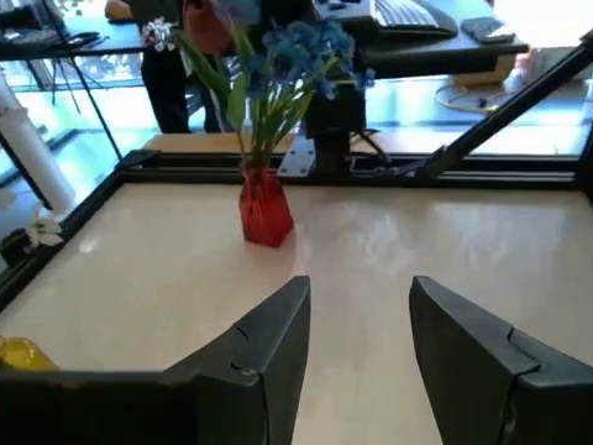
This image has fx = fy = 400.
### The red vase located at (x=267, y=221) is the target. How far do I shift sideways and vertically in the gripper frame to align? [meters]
0.08m to the left and 0.11m down

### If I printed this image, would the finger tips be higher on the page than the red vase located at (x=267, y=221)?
No

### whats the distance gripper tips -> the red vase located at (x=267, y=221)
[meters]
Approx. 0.40m

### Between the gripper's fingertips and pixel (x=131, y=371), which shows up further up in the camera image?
The gripper's fingertips

